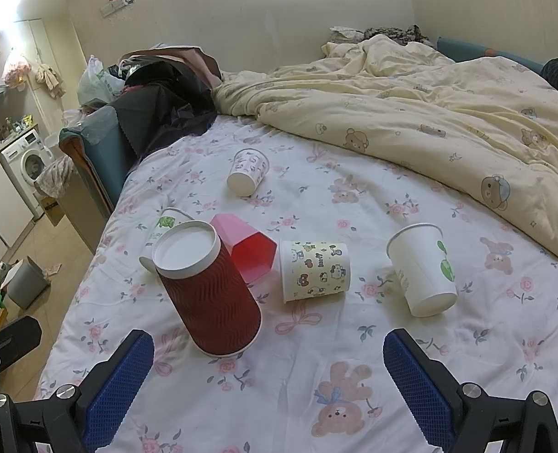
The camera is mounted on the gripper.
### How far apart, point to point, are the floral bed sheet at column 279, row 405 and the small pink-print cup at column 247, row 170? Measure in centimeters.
37.2 cm or so.

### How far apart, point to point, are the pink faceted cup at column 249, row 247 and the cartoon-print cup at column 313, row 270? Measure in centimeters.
8.8 cm or so.

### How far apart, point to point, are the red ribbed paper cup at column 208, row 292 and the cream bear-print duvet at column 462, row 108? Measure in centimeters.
70.5 cm or so.

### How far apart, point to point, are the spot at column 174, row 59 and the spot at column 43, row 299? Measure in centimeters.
142.2 cm or so.

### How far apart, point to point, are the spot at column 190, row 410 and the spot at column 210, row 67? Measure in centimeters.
134.3 cm or so.

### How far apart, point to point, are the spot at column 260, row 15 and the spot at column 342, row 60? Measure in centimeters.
61.1 cm or so.

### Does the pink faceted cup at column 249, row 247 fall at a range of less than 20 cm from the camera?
nope

